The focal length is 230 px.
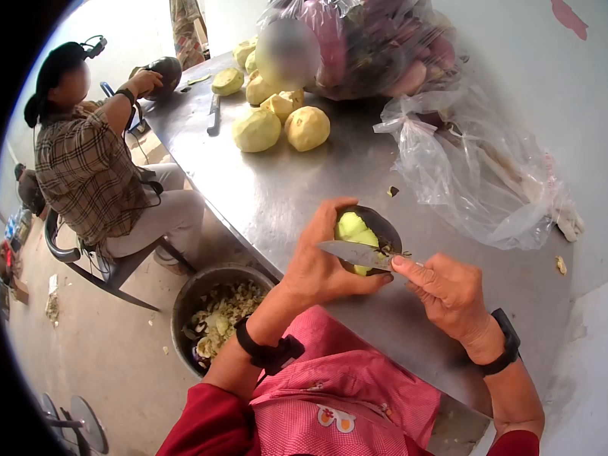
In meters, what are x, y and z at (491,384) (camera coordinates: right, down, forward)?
(0.228, 0.207, 0.175)

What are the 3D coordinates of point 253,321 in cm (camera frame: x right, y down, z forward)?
(-6.6, 11.4, 27.0)

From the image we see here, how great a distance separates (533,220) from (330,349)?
0.51 m

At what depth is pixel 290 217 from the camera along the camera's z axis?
0.36 meters

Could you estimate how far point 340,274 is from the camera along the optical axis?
0.24 m

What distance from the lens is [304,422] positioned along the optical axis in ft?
0.74

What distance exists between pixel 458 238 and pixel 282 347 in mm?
330

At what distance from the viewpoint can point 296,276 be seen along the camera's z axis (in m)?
0.26

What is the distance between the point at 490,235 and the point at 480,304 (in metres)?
0.18

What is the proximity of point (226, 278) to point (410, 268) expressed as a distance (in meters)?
0.98

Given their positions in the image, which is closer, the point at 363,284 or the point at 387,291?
the point at 363,284

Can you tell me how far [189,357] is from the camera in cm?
85.6

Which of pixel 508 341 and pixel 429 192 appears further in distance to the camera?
pixel 429 192

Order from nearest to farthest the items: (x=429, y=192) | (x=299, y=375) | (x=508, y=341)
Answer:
(x=508, y=341) → (x=429, y=192) → (x=299, y=375)

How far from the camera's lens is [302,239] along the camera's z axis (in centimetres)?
26.2

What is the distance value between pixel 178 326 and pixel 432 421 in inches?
41.10

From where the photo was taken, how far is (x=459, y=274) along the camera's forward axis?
20.2 cm

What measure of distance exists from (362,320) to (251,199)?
0.831ft

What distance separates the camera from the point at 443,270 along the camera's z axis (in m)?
0.22

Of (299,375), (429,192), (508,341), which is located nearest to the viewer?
(508,341)

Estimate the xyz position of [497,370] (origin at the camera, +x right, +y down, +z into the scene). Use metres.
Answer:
(0.224, 0.178, 0.170)

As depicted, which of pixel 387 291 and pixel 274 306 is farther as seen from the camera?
pixel 387 291

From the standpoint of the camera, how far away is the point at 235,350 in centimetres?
26.2
